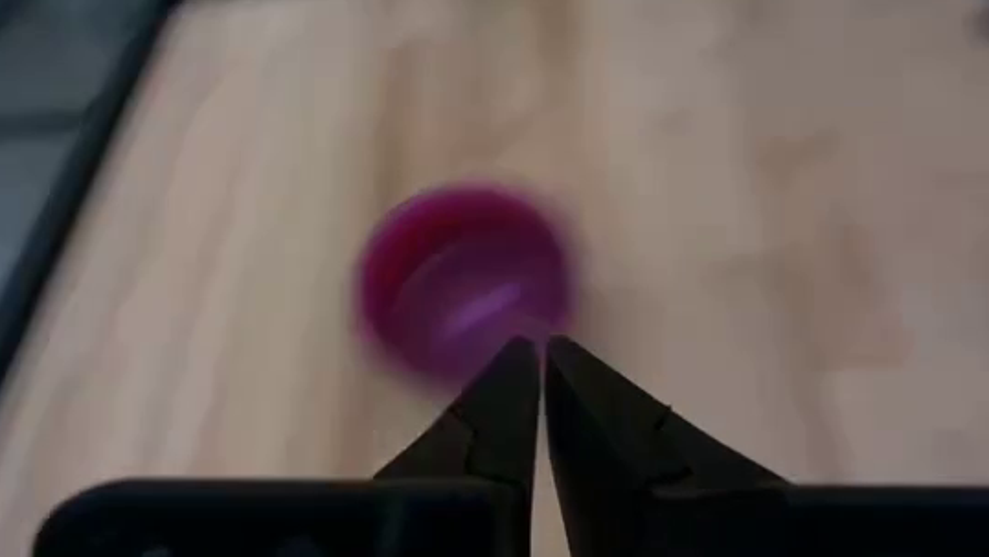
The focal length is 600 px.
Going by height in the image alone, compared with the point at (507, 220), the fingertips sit lower.
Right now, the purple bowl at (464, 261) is 24.1 centimetres from the gripper tips.
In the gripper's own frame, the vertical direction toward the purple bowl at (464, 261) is down.
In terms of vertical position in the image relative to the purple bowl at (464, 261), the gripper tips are further down.
